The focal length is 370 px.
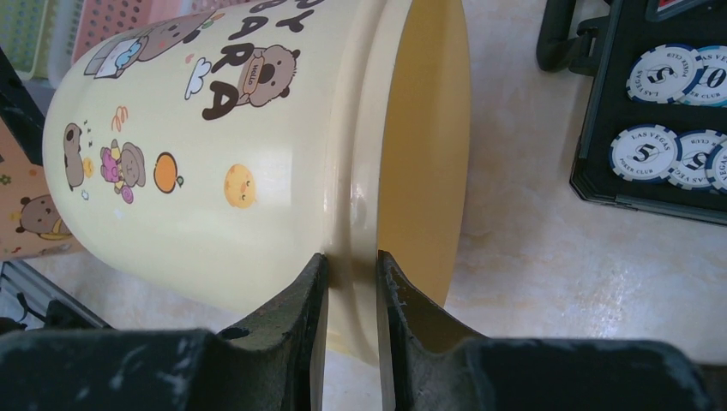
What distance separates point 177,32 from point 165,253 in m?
0.12

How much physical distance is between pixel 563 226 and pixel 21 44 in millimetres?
667

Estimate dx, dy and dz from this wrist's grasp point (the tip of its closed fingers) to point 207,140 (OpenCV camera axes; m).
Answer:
(-0.066, -0.050, 0.015)

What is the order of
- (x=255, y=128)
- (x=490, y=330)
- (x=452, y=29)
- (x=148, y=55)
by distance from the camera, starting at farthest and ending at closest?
(x=490, y=330) > (x=452, y=29) > (x=148, y=55) > (x=255, y=128)

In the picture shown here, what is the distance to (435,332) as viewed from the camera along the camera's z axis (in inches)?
2.84

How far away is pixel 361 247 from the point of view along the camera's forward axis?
5.35 inches

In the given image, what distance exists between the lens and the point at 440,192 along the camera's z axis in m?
0.26

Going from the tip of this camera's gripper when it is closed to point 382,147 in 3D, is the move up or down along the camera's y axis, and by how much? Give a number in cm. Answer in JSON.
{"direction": "up", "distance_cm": 4.2}

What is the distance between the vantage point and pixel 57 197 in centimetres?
23.2

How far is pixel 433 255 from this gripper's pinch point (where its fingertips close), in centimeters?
11.8

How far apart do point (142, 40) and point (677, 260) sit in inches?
15.34

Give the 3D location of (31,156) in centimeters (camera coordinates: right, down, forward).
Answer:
(-25.3, -3.9, 27.9)

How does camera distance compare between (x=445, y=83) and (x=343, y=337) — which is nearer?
(x=343, y=337)

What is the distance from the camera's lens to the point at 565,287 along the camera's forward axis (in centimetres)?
30.3

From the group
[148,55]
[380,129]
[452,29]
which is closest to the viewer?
[380,129]

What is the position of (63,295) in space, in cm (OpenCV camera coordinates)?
(-52.4, 15.4, 64.0)

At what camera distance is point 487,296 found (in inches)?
12.99

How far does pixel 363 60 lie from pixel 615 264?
0.27 meters

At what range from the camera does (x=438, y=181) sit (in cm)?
26.2

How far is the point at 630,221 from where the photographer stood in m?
0.28

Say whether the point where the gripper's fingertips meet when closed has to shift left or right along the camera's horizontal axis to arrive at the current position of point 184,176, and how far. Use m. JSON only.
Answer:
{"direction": "left", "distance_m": 0.079}

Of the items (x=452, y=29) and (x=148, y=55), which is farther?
(x=452, y=29)

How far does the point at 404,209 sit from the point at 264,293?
0.358 ft

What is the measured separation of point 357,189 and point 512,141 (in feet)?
0.79

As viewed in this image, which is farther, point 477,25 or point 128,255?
point 477,25

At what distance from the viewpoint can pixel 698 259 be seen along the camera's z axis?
0.27m

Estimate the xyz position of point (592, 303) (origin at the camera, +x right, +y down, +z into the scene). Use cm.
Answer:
(18.3, 7.7, 29.4)
